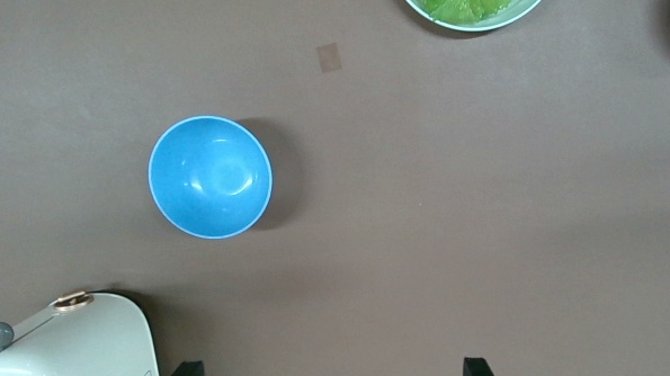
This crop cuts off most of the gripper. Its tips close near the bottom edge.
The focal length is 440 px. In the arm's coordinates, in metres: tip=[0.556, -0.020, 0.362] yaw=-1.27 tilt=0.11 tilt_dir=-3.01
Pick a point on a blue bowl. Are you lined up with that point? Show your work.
Blue bowl: pixel (208, 169)
Going straight down, the gripper lands at: (360, 195)
Gap right in the image ≈ -0.179 m
Gap up in the image ≈ 0.035 m
Image right, in the arm's axes = (cos(yaw), sin(yaw)) = (cos(-1.27), sin(-1.27)) = (0.296, -0.955)
Image up, in the arm's axes = (-sin(yaw), cos(yaw)) = (0.955, 0.296)
Move = gap right × image right + gap up × image up = -0.179 × (0.296, -0.955) + 0.035 × (0.955, 0.296) = (-0.020, 0.181) m
Target = tip + move = (0.556, -0.020) + (-0.020, 0.181) = (0.536, 0.161) m
Length of the move = √((-0.020)² + 0.181²) = 0.182 m
Lined up (within 0.02 m)? 0.182 ≥ 0.02, so no
